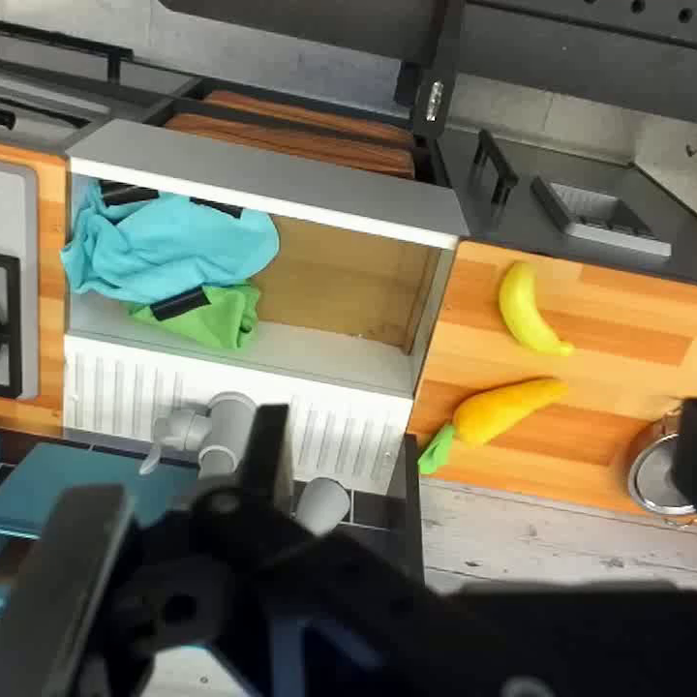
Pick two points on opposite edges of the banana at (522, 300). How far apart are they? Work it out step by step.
Real size ≈ 8.9 cm
Edge pixels: (507, 269), (548, 355)
Size in pixels = √((548 - 507)² + (355 - 269)²) = 95 px
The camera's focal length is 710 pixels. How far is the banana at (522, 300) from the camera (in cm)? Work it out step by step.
Depth = focal length × real size / size in pixels = 710 × 8.9 / 95 = 66.5 cm
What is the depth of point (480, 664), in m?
0.07
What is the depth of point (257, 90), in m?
1.10
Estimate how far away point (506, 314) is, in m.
0.64
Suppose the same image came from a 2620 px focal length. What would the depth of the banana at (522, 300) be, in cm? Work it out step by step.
Depth = focal length × real size / size in pixels = 2620 × 8.9 / 95 = 245.5 cm
